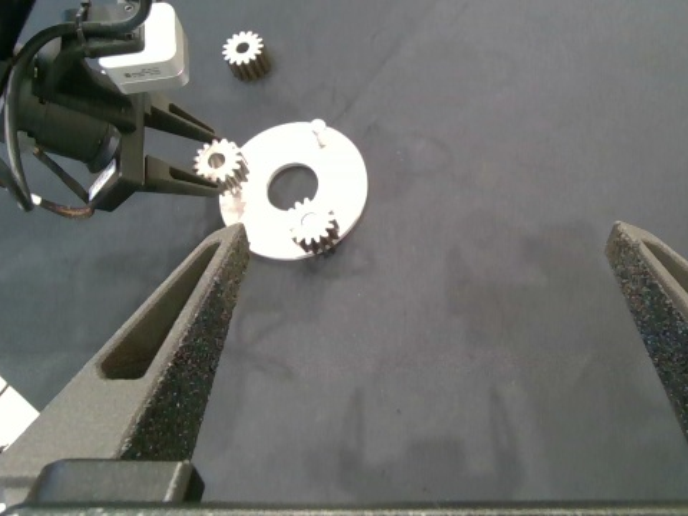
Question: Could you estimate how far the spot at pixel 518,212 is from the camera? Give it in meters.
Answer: Somewhere near 0.391m.

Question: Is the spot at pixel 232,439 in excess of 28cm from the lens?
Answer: Yes.

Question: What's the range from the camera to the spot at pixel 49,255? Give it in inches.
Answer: 18.4in, roughly.

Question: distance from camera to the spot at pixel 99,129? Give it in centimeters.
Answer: Approximately 30.9cm.

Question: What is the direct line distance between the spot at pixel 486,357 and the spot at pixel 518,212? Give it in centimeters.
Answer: 12.8cm

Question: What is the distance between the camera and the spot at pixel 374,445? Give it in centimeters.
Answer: About 35.2cm from the camera.

